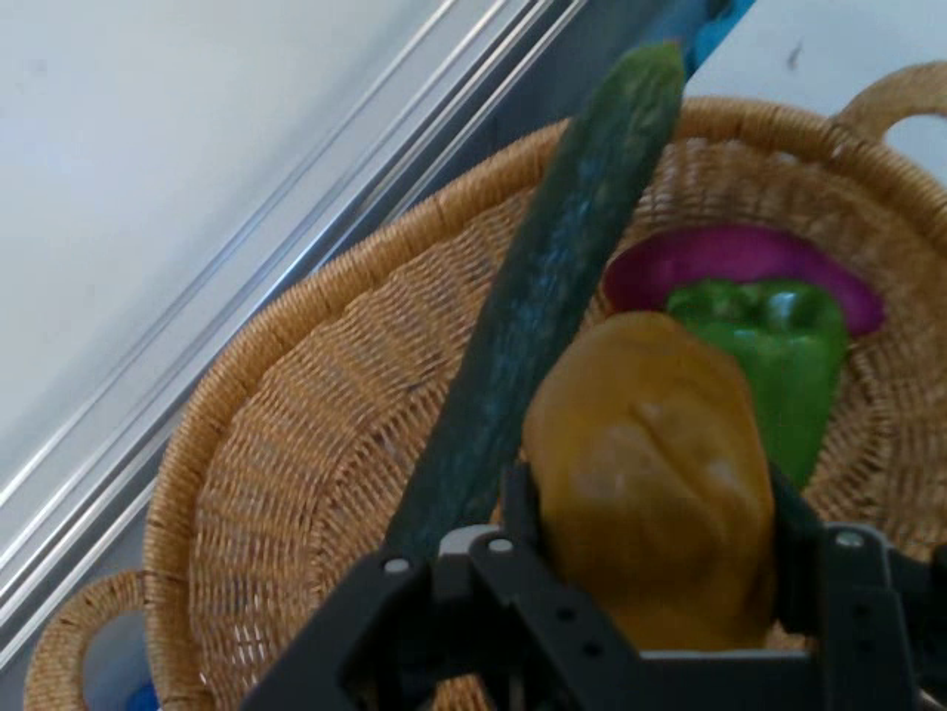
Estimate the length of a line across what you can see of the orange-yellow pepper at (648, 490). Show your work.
Actual size ≈ 4.2 cm
Endpoints: (540, 518), (767, 461)
Apparent size = √((767 − 540)² + (518 − 461)²) = 234 px
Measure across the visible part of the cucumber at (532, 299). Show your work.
Actual size ≈ 3.8 cm
Endpoints: (494, 281), (580, 322)
Apparent size = √((580 − 494)² + (322 − 281)²) = 95 px
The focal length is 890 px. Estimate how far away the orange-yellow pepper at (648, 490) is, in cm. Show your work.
Depth = focal length × actual size ÷ apparent size = 890 × 4.2 ÷ 234 = 16.0 cm
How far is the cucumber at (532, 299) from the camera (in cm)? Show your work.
Depth = focal length × actual size ÷ apparent size = 890 × 3.8 ÷ 95 = 35.6 cm
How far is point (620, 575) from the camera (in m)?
0.154
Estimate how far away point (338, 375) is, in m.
0.437
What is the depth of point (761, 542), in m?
0.152
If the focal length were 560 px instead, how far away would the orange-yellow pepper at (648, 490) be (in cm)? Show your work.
Depth = focal length × actual size ÷ apparent size = 560 × 4.2 ÷ 234 = 10.1 cm
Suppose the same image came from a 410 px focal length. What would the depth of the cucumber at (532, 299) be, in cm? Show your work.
Depth = focal length × actual size ÷ apparent size = 410 × 3.8 ÷ 95 = 16.4 cm
